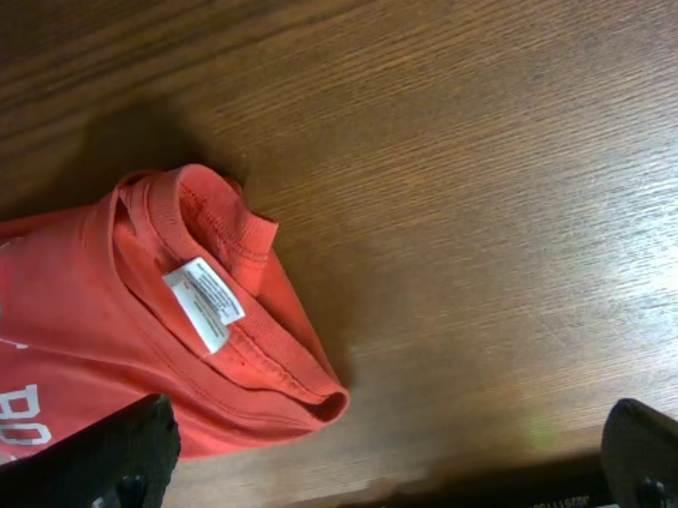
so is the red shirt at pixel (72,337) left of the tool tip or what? Yes
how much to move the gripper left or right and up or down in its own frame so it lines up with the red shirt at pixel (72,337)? You'd move 6.4 inches left and 2.6 inches down.
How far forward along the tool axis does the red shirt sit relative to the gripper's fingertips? 4.7 inches ahead.
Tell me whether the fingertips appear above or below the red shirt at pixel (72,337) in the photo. The fingertips appear below the red shirt at pixel (72,337) in the photo.
